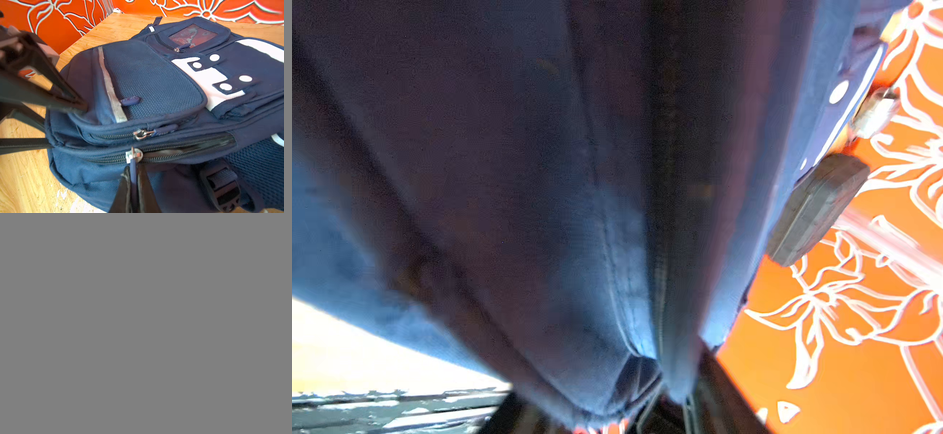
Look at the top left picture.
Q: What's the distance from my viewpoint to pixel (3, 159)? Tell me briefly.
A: About 28.5 cm.
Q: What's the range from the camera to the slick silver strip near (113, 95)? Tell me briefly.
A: The slick silver strip near (113, 95) sits about 13.3 cm away.
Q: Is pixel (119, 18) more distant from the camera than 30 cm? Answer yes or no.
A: yes
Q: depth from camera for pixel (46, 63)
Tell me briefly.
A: Estimated at 10.0 cm.
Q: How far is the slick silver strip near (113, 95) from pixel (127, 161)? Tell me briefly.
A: Approximately 6.7 cm.
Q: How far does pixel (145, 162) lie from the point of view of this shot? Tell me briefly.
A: 10.3 cm from the camera.
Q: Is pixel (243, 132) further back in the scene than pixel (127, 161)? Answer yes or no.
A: yes
